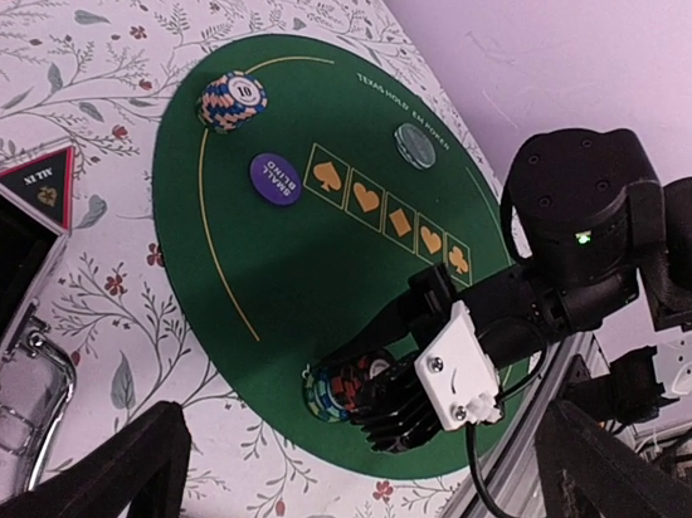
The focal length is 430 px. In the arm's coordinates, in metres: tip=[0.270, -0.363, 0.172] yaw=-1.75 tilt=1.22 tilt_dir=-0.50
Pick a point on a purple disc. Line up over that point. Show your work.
Purple disc: pixel (274, 179)
Going straight down, the gripper lands at: (163, 447)
Gap right in the image ≈ 0.041 m
Gap up in the image ≈ 0.209 m
Image right, in the arm's axes = (cos(yaw), sin(yaw)) = (cos(-1.75), sin(-1.75)) = (-0.178, -0.984)
Image up, in the arm's axes = (-sin(yaw), cos(yaw)) = (0.984, -0.178)
Move = gap right × image right + gap up × image up = 0.041 × (-0.178, -0.984) + 0.209 × (0.984, -0.178) = (0.198, -0.078) m
Goal = tip + move = (0.270, -0.363) + (0.198, -0.078) = (0.468, -0.441) m
Length of the move = √(0.198² + (-0.078)²) = 0.213 m
Lined up to begin with (within 0.02 m)? 0.213 ≥ 0.02, so no
